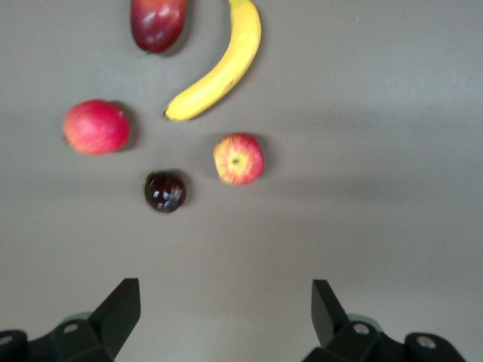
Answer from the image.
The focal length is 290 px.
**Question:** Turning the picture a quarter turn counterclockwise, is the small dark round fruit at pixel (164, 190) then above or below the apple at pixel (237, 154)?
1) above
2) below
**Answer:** 2)

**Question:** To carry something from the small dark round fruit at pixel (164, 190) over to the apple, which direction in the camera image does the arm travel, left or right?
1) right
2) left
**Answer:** 1)

